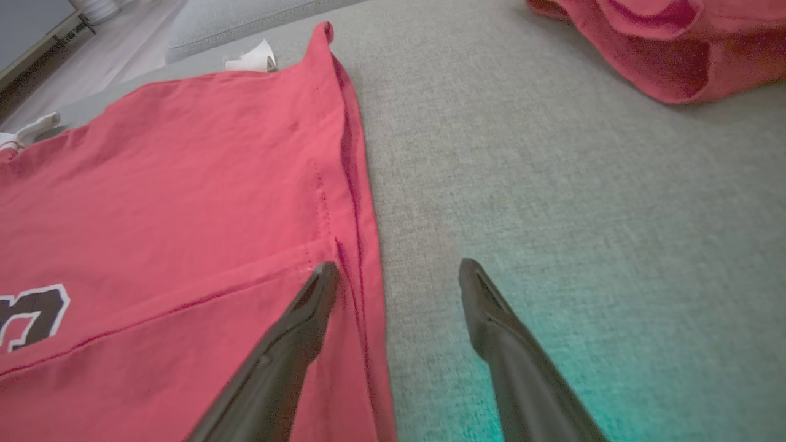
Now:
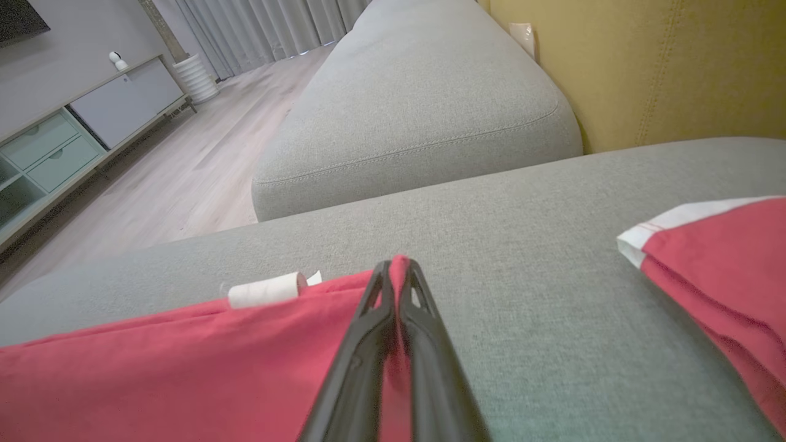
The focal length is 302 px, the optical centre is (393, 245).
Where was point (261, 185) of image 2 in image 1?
[175, 50]
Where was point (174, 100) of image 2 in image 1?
[65, 19]
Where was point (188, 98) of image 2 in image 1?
[82, 16]
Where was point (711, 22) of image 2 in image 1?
out of view
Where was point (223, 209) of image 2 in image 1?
hidden
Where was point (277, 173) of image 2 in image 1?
[191, 34]
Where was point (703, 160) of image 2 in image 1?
out of view
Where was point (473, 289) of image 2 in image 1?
[374, 36]
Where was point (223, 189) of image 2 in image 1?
hidden
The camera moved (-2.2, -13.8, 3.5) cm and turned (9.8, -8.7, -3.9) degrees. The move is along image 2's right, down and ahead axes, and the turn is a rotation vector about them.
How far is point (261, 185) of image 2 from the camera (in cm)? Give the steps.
Same point in image 1: (175, 50)
Lens distortion: too large to triangulate
Depth by eye ≈ 51.6 cm
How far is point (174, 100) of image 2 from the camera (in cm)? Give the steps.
Same point in image 1: (65, 19)
Lens distortion: too large to triangulate
Depth by eye ≈ 243.2 cm
